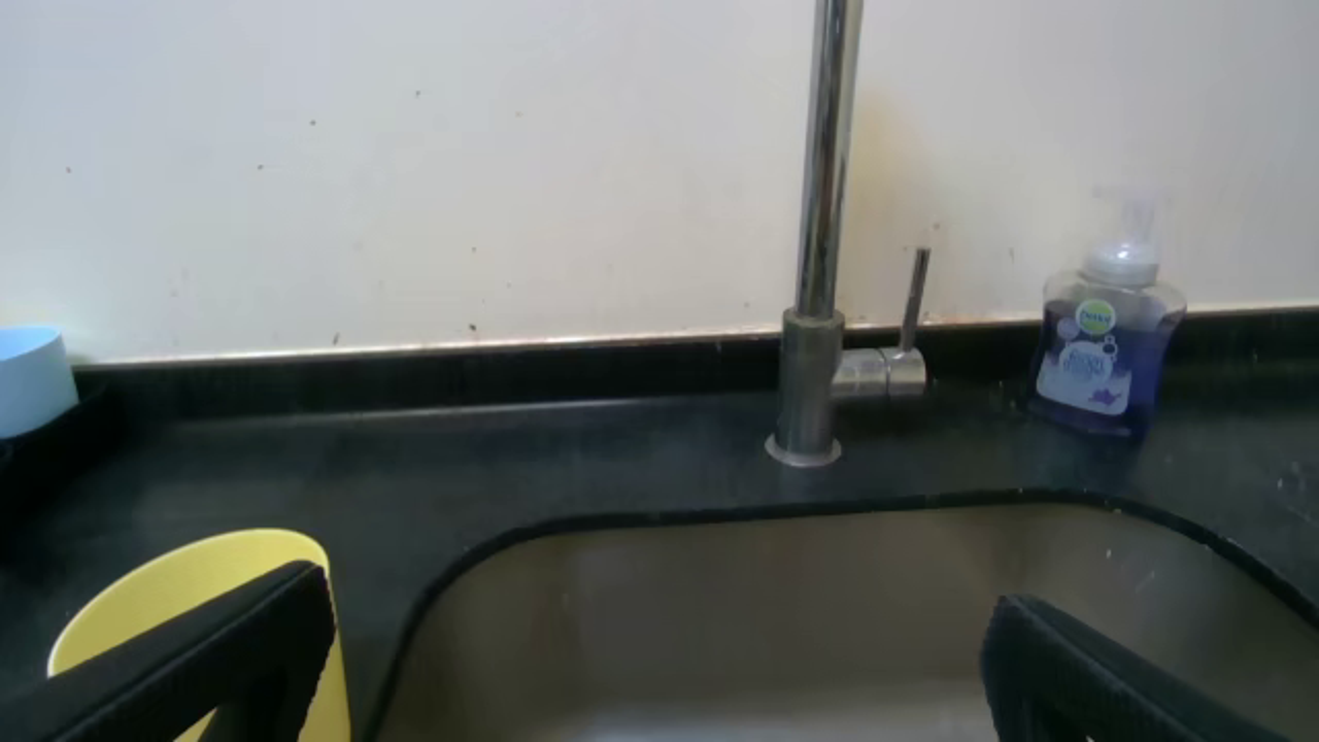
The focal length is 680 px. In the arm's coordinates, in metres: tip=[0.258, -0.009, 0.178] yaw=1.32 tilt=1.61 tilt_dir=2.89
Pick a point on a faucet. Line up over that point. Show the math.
Faucet: at (827, 374)
Spot straight below the gripper: below the picture
Gap right in the picture ≈ 0.088 m
Gap up in the picture ≈ 0.290 m
Picture right, in the arm's axes = (cos(yaw), sin(yaw)) = (cos(1.32), sin(1.32)) = (0.248, 0.969)
Picture up, in the arm's axes = (-sin(yaw), cos(yaw)) = (-0.969, 0.248)
Move = gap right × picture right + gap up × picture up = 0.088 × (0.248, 0.969) + 0.290 × (-0.969, 0.248) = (-0.259, 0.157) m
New position = tip + move = (0.258, -0.009) + (-0.259, 0.157) = (-0.001, 0.148) m
Distance to move = √((-0.259)² + 0.157²) = 0.303 m
Already lined up (within 0.02 m)? 0.303 ≥ 0.02, so no
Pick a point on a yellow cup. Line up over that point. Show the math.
Yellow cup: at (190, 576)
Spot straight below the gripper: below the picture
Gap right in the picture ≈ -0.177 m
Gap up in the picture ≈ 0.111 m
Picture right, in the arm's axes = (cos(yaw), sin(yaw)) = (cos(1.32), sin(1.32)) = (0.248, 0.969)
Picture up, in the arm's axes = (-sin(yaw), cos(yaw)) = (-0.969, 0.248)
Move = gap right × picture right + gap up × picture up = -0.177 × (0.248, 0.969) + 0.111 × (-0.969, 0.248) = (-0.151, -0.144) m
New position = tip + move = (0.258, -0.009) + (-0.151, -0.144) = (0.107, -0.153) m
Distance to move = √((-0.151)² + (-0.144)²) = 0.209 m
Already lined up (within 0.02 m)? 0.209 ≥ 0.02, so no
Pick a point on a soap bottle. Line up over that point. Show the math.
Soap bottle: at (1115, 312)
Spot straight below the gripper: below the picture
Gap right in the picture ≈ 0.278 m
Gap up in the picture ≈ 0.330 m
Picture right, in the arm's axes = (cos(yaw), sin(yaw)) = (cos(1.32), sin(1.32)) = (0.248, 0.969)
Picture up, in the arm's axes = (-sin(yaw), cos(yaw)) = (-0.969, 0.248)
Move = gap right × picture right + gap up × picture up = 0.278 × (0.248, 0.969) + 0.330 × (-0.969, 0.248) = (-0.251, 0.351) m
New position = tip + move = (0.258, -0.009) + (-0.251, 0.351) = (0.007, 0.342) m
Distance to move = √((-0.251)² + 0.351²) = 0.432 m
Already lined up (within 0.02 m)? 0.432 ≥ 0.02, so no
